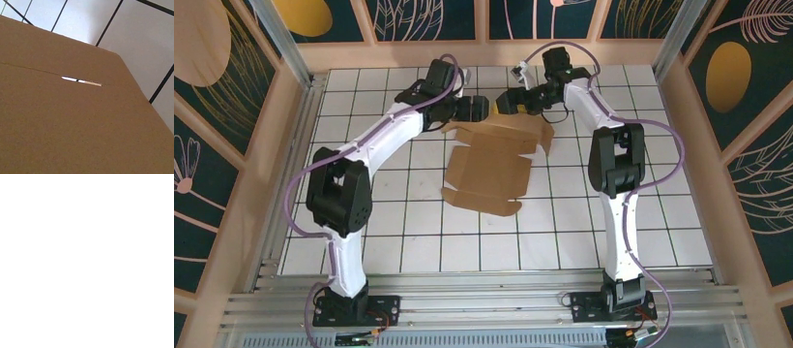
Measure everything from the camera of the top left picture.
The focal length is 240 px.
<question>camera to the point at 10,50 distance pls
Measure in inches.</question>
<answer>6</answer>
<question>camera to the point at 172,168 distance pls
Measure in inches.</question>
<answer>6</answer>
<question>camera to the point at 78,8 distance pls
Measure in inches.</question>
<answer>13</answer>
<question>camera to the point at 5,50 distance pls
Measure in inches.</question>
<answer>6</answer>
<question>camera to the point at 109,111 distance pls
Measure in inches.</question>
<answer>7</answer>
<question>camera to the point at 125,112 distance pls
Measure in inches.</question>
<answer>7</answer>
